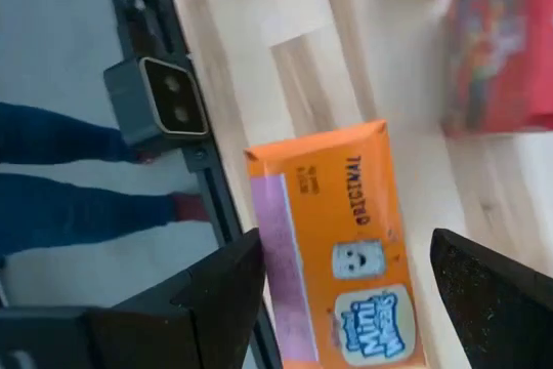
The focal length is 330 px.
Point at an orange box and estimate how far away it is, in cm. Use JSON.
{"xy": [322, 174], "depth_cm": 8.6}
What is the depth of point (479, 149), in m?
0.20
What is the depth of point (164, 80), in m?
0.19
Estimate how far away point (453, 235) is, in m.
0.10
